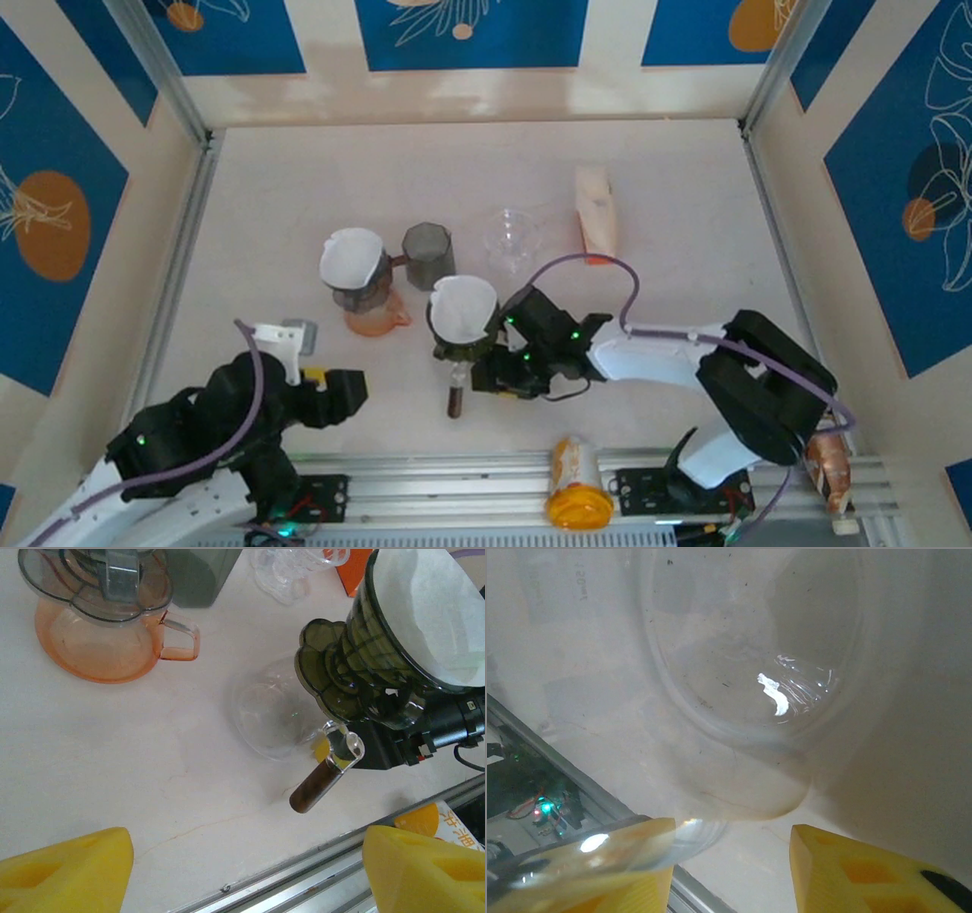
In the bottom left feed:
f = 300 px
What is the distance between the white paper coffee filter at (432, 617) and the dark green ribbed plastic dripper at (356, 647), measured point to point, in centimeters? 4.7 cm
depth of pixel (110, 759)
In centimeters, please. 24.8 cm
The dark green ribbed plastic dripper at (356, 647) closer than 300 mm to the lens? yes
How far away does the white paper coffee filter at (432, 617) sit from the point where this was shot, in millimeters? 172 mm
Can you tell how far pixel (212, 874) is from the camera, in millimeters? 258 mm
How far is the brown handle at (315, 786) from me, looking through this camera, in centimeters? 25.9 cm
